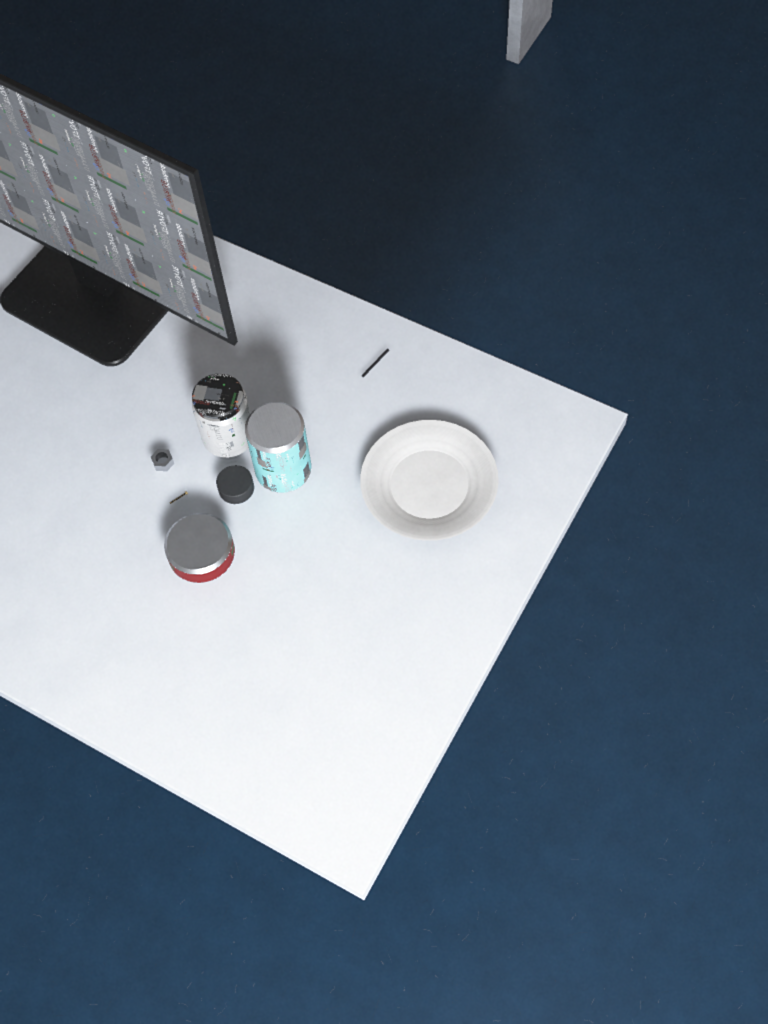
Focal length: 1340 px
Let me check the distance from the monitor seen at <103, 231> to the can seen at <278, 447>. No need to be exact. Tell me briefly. Best guess: 0.4 meters.
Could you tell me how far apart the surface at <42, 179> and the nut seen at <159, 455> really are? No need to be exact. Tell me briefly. About 0.4 meters apart.
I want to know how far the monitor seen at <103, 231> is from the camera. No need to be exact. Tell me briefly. Roughly 1.7 meters.
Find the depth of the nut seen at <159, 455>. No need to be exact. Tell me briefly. 1.8 meters.
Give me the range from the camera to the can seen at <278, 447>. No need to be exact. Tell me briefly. It's roughly 1.6 meters from the lens.
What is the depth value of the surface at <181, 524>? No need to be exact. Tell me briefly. Somewhere near 1.7 meters.
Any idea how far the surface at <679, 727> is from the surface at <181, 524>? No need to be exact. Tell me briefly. My estimate is 1.2 meters.
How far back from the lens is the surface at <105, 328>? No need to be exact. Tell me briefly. Close to 1.9 meters.
